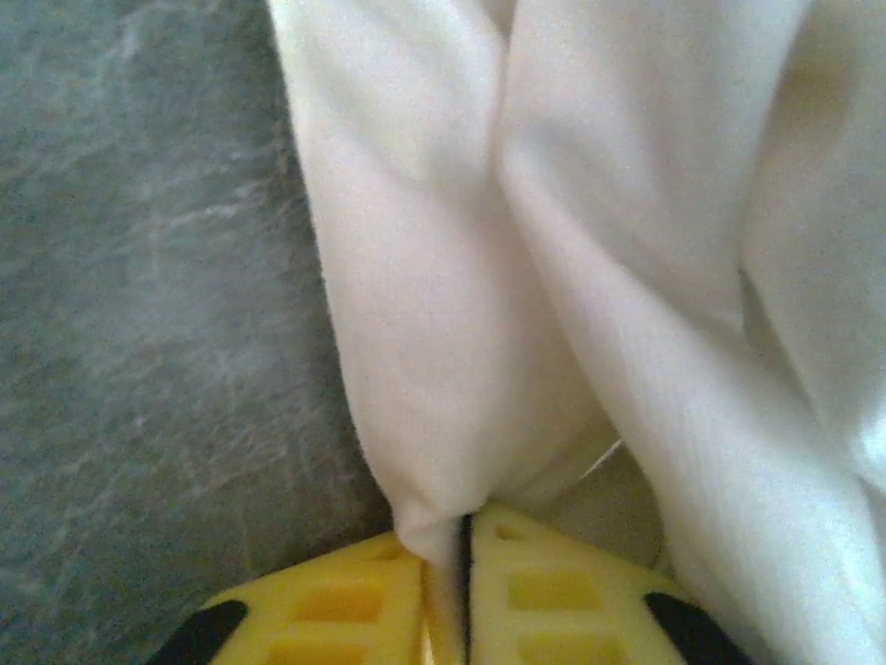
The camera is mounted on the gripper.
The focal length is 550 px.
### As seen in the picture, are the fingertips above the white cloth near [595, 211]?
no

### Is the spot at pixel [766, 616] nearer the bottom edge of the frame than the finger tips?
yes

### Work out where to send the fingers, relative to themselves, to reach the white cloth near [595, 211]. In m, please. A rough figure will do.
0.02 m right, then 0.05 m up, then 0.01 m forward

